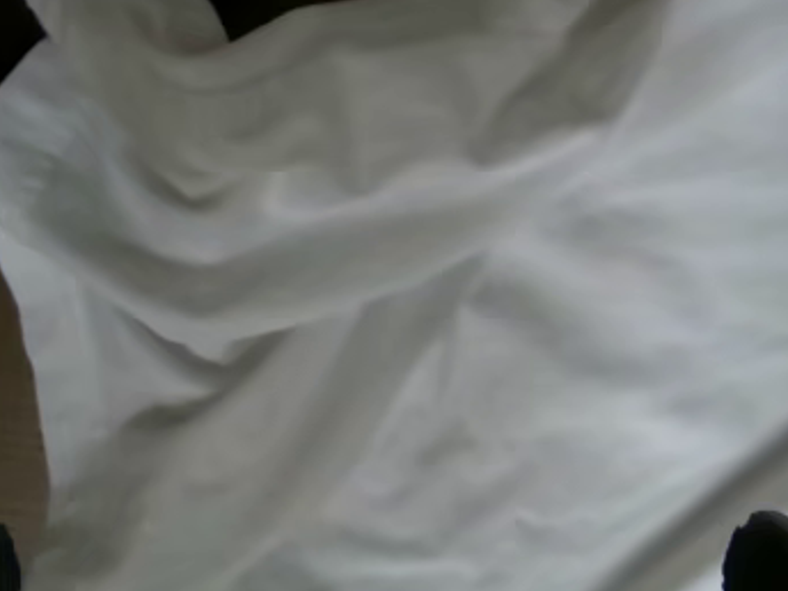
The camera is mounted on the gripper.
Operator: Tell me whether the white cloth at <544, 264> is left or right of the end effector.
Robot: right
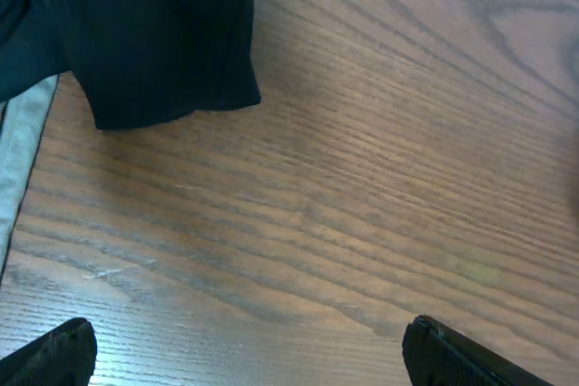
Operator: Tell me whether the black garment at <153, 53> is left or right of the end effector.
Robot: left
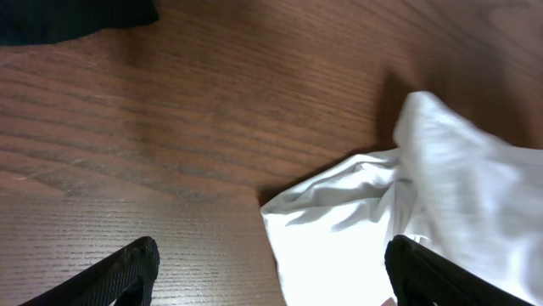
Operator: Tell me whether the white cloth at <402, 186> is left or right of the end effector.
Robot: right
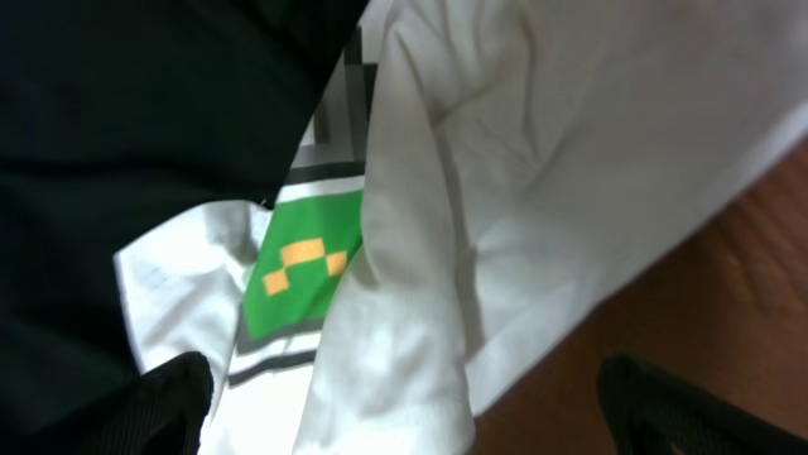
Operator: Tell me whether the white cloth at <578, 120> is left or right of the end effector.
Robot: right
